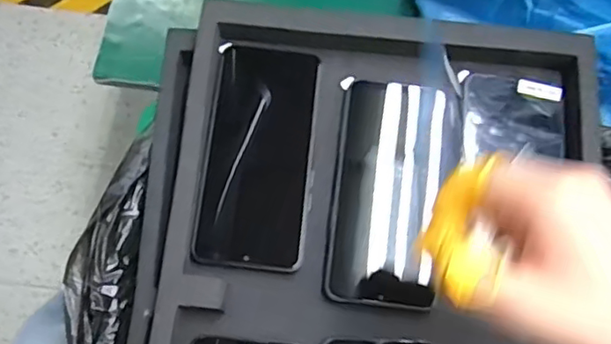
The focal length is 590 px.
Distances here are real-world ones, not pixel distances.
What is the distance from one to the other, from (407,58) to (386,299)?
0.603 feet

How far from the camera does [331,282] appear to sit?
0.401m

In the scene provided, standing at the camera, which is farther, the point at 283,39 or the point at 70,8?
the point at 70,8

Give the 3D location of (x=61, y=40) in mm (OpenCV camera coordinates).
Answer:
(-479, -259, 1177)

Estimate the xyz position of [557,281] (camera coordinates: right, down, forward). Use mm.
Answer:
(95, 41, 223)

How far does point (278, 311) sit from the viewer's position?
1.300ft

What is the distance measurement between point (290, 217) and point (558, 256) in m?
0.215

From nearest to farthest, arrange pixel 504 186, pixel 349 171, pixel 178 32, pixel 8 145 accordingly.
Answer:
pixel 504 186, pixel 349 171, pixel 178 32, pixel 8 145

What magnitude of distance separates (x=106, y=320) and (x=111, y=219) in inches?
2.97

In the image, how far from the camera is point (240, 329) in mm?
391

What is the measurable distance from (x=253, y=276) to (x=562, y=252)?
0.735 ft

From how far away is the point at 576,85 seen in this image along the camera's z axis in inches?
17.41

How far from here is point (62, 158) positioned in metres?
1.076

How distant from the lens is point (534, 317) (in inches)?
8.75

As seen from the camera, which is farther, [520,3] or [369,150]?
[520,3]

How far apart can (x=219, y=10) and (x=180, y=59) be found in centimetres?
5.5

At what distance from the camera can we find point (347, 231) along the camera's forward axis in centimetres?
41.3

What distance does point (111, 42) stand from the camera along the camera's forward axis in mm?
619

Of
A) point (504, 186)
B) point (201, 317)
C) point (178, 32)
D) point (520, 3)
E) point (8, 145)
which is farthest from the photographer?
point (8, 145)

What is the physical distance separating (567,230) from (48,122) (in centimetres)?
106.1

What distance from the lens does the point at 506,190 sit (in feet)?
0.753

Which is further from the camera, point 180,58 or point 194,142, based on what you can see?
point 180,58

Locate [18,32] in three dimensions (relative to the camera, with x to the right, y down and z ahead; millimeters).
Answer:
(-563, -275, 1180)
